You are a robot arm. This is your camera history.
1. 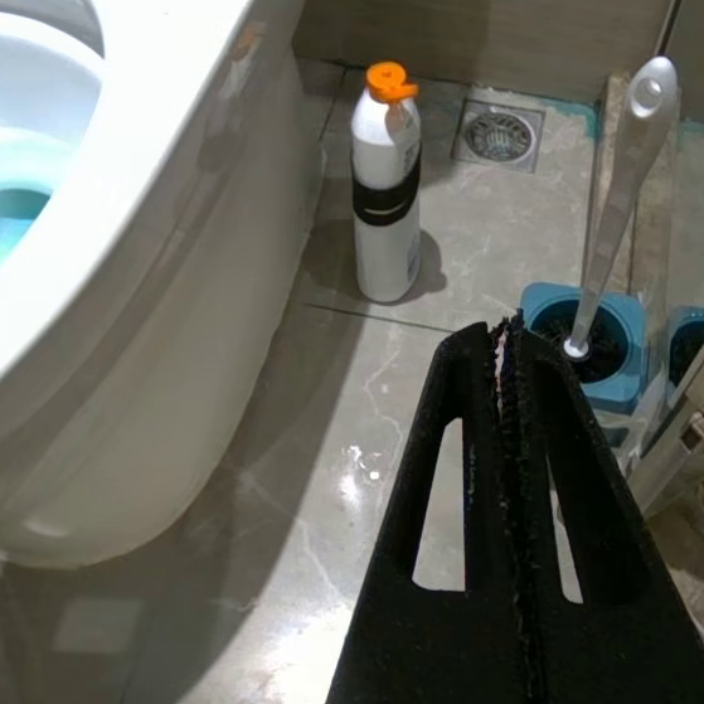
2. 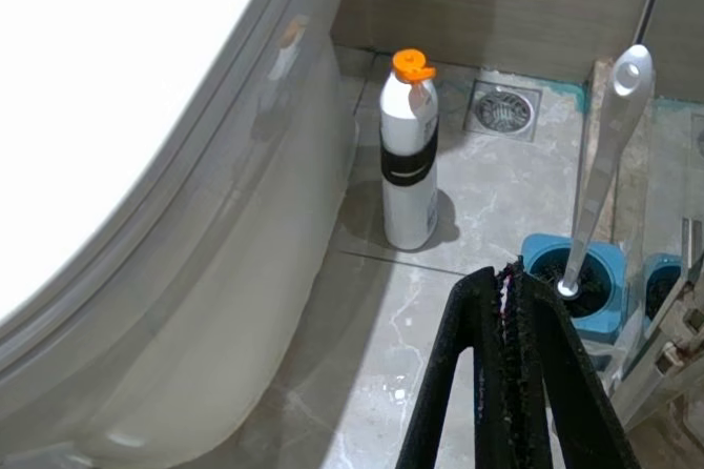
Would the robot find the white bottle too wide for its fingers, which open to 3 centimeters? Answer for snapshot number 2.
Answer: yes
